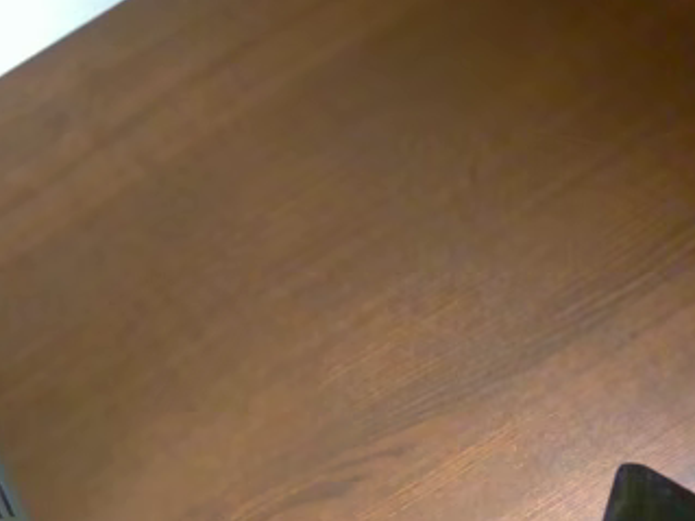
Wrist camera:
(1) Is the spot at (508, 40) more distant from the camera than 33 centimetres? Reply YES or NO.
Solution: YES.
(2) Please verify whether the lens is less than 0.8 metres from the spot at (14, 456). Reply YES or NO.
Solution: YES.
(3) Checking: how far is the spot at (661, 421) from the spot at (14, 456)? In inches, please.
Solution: Approximately 17.2 inches.
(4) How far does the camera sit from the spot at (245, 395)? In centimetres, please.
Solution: Approximately 49.0 centimetres.
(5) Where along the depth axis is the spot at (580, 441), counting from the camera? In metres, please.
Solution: Approximately 0.487 metres.
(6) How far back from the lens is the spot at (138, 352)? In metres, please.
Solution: Approximately 0.496 metres.
